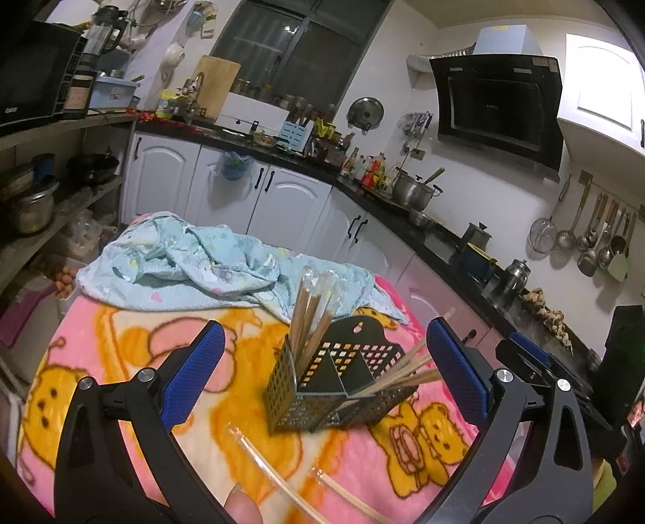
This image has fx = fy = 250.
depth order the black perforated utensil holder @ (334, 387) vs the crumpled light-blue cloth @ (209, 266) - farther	crumpled light-blue cloth
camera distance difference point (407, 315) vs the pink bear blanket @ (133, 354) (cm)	42.5
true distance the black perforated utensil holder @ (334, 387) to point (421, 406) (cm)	24.8
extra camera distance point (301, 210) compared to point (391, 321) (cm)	90.6
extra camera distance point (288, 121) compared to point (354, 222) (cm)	49.1
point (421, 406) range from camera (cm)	38.0
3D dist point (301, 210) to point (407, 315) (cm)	102.2
